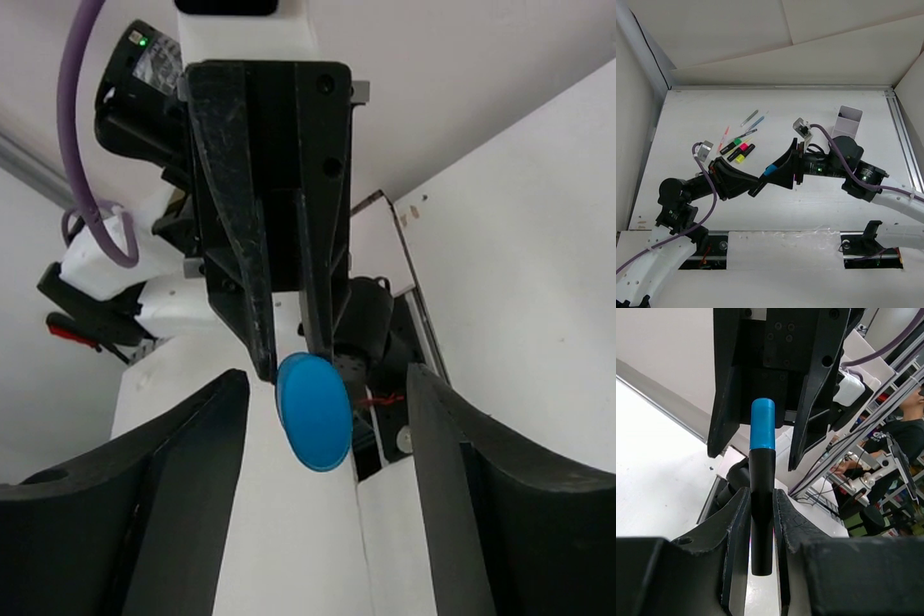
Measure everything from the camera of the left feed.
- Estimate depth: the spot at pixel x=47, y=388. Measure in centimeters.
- 109.5 cm from the camera.
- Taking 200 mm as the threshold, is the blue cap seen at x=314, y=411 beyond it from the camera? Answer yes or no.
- no
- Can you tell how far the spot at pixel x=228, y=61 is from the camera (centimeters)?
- It's about 19.9 cm away.
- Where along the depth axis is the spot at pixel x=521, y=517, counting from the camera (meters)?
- I'd say 0.054 m.
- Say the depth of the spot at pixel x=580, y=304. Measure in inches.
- Estimated at 18.2 in.
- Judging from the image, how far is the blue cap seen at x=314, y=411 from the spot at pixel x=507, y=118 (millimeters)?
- 706 mm
